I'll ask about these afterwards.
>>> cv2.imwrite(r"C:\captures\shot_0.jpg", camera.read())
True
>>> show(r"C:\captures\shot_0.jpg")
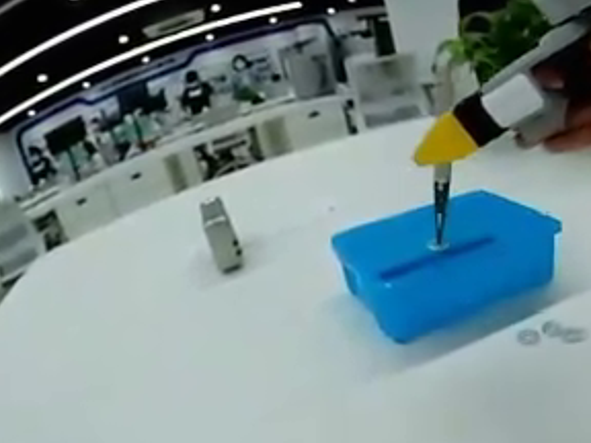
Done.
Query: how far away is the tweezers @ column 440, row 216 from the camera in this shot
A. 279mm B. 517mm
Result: A
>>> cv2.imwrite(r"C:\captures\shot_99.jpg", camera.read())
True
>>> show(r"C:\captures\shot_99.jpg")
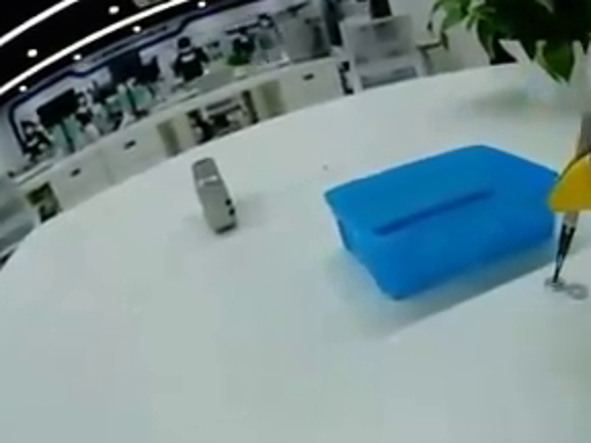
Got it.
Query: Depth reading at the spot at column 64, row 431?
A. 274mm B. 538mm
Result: A
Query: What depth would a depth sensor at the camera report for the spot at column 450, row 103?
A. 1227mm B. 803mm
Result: B
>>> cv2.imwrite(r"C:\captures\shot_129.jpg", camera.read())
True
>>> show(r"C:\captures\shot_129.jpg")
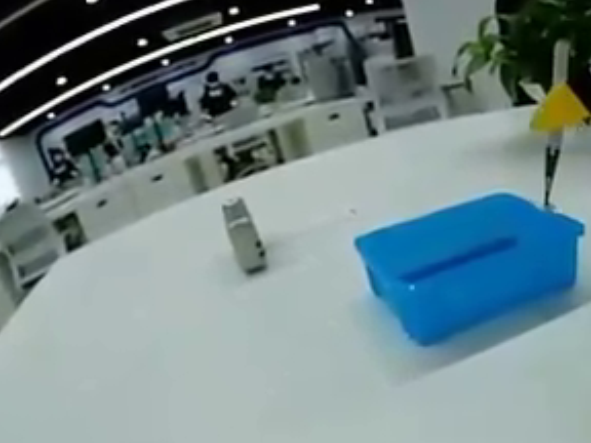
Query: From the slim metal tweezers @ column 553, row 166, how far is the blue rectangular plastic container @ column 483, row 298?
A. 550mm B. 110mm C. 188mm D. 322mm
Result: B
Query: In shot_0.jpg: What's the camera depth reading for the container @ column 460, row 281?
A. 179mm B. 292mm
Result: B
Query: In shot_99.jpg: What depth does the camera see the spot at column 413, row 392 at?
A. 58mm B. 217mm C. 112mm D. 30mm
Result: B
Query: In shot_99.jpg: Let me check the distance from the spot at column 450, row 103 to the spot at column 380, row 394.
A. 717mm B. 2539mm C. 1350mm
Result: A
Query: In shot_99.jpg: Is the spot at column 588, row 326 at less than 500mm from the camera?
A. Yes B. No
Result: A
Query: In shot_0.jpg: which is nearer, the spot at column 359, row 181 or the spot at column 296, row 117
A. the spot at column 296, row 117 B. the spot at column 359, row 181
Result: B
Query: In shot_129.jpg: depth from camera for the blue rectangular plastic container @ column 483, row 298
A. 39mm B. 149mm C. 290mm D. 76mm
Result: C
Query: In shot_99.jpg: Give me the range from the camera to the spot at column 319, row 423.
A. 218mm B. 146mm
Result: A
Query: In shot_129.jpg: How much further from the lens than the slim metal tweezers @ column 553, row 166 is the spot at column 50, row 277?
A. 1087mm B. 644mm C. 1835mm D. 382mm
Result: B
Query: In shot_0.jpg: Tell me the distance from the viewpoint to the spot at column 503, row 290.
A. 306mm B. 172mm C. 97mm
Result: A
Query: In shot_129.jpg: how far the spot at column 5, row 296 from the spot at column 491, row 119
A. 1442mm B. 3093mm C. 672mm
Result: B
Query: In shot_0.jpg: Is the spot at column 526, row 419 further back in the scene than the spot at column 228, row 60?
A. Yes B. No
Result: B
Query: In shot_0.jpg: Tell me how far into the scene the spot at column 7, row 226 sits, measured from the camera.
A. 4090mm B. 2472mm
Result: B
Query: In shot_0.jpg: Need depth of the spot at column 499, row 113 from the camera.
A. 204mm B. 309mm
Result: A
